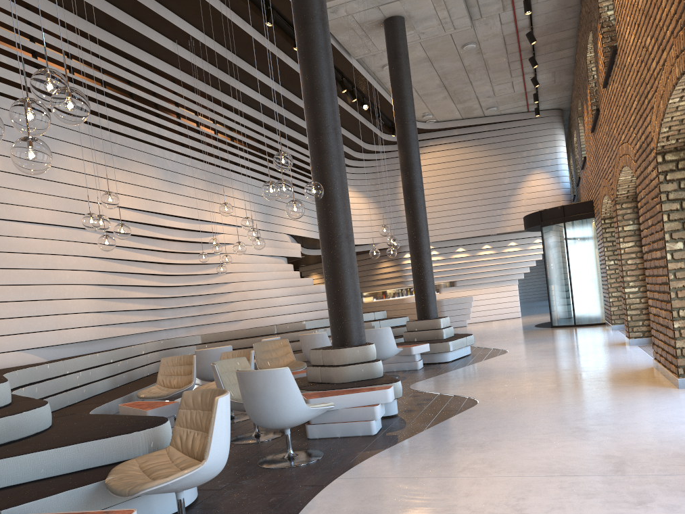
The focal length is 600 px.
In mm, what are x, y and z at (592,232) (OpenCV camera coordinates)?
(5530, -531, 13411)

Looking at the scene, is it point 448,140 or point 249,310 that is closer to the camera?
point 249,310

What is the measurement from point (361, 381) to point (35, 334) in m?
3.75

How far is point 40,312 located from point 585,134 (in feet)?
38.4

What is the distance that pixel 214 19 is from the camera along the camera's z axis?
9.67 metres

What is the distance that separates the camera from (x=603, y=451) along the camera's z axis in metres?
3.83

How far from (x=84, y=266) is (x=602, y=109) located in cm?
815

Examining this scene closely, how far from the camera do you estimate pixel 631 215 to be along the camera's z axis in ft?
30.2

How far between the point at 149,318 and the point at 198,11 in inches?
187

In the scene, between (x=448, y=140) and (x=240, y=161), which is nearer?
(x=240, y=161)

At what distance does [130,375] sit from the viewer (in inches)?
342

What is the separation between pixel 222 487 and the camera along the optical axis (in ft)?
13.1

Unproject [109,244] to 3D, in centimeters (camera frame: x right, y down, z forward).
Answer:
(-225, -12, 577)

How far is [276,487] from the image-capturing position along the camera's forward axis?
12.7 feet

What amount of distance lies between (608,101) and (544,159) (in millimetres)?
9636

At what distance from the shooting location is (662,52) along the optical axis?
5.08 meters

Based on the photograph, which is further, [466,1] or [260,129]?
[260,129]

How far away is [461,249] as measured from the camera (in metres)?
19.0

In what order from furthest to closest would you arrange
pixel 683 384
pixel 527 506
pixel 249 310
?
pixel 249 310 → pixel 683 384 → pixel 527 506

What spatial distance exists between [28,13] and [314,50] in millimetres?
3776

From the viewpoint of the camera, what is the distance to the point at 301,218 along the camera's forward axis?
47.9 feet

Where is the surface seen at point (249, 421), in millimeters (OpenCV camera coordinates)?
(-1039, 1820, 6470)

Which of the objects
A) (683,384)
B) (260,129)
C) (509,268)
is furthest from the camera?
(509,268)
